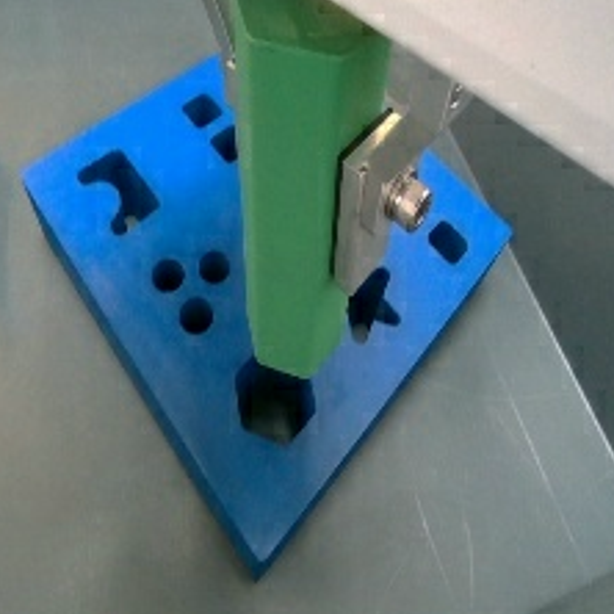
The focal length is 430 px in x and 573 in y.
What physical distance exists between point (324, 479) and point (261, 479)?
0.100 ft

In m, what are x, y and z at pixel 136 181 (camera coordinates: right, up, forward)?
(-0.111, 0.062, 0.276)

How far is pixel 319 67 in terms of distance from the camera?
0.097 meters

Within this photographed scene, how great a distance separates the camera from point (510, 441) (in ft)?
0.937

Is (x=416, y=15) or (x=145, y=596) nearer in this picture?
(x=416, y=15)

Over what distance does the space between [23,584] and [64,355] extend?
9.8cm

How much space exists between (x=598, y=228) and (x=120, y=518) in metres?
0.333

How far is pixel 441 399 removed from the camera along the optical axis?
0.291 m

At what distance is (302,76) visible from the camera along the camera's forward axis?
0.323 ft

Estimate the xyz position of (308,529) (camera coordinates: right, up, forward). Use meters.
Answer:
(0.001, -0.094, 0.244)

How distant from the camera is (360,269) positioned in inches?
5.18

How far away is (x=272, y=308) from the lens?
14.7 centimetres

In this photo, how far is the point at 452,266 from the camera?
274 mm

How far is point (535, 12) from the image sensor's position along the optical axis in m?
0.063

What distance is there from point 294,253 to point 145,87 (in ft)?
1.023

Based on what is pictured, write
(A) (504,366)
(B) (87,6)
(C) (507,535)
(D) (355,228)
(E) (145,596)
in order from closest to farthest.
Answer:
(D) (355,228)
(E) (145,596)
(C) (507,535)
(A) (504,366)
(B) (87,6)

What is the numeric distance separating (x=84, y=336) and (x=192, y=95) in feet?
0.479

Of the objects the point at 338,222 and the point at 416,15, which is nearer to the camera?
the point at 416,15

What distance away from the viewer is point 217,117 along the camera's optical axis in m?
0.311

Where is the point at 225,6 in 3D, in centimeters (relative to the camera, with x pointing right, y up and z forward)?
(-2.3, 6.3, 11.9)

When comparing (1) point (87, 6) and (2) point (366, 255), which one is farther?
(1) point (87, 6)

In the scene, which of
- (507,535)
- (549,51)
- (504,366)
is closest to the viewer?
(549,51)
